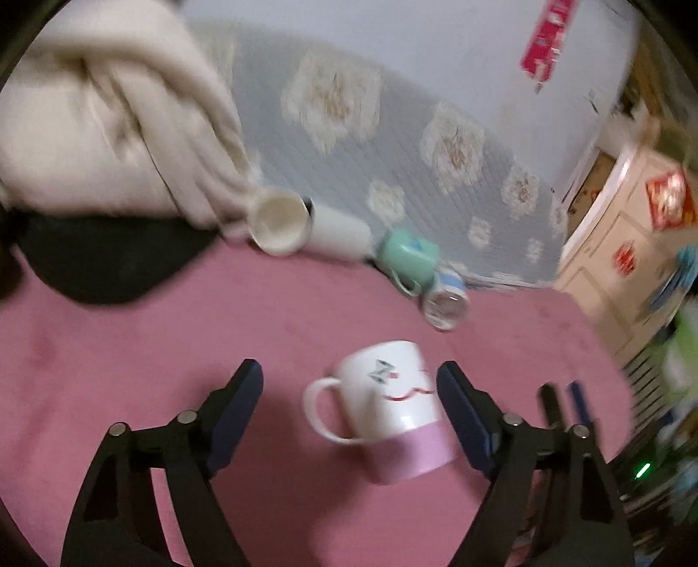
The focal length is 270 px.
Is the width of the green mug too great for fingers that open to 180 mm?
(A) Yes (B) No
(B)
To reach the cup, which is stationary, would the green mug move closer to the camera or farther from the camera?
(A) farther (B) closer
(B)
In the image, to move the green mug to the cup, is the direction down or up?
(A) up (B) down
(B)
